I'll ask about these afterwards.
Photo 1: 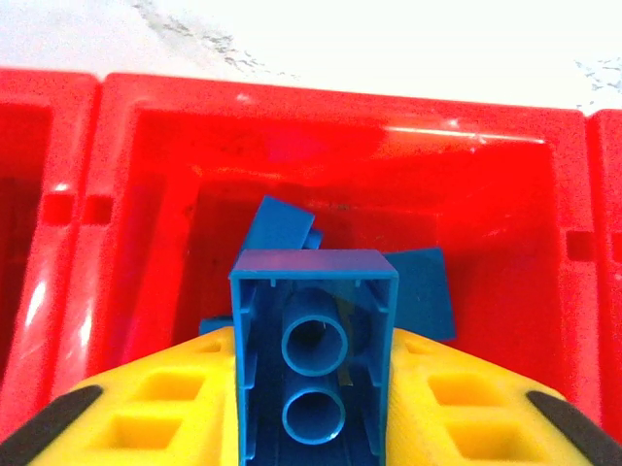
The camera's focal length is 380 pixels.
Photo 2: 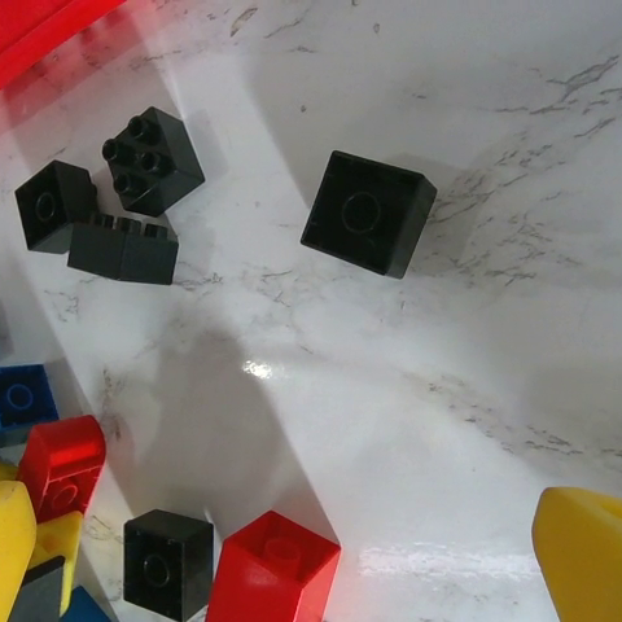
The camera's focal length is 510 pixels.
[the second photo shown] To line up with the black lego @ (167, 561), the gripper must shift left.
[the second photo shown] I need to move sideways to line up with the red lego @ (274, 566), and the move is 3 mm left.
